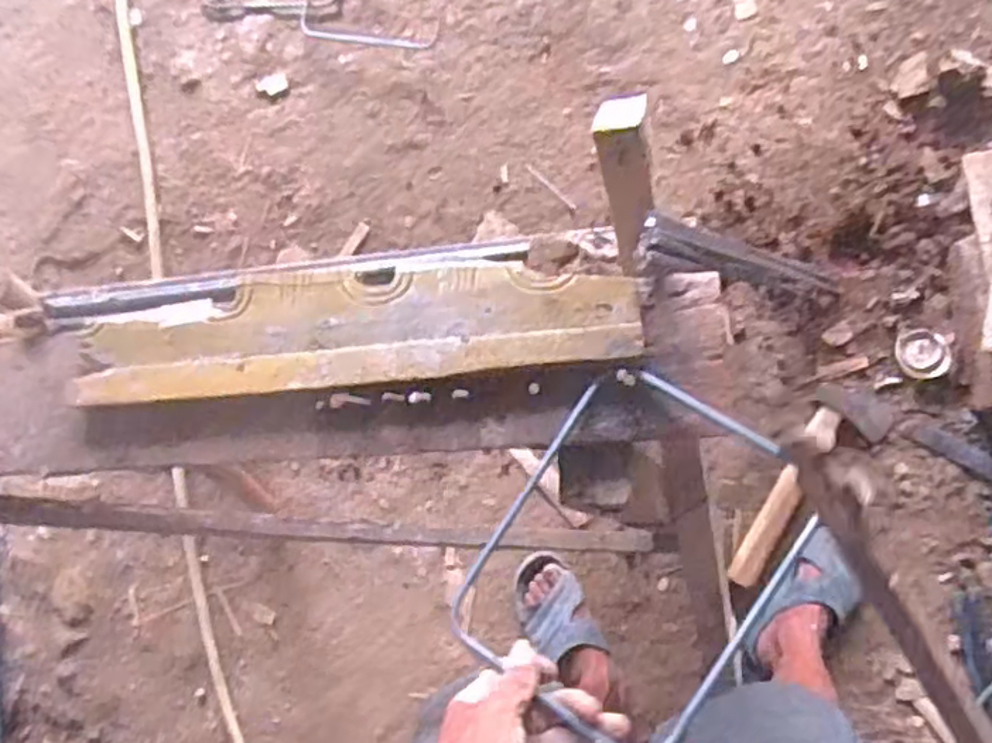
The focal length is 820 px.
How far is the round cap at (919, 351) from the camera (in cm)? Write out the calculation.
Edges: (893, 354), (952, 354)
True size: about 8.9 cm
Apparent size = 952 - 893 = 59 px
Depth = focal length * true size / apparent size = 820 * 8.9 / 59 = 123.7 cm
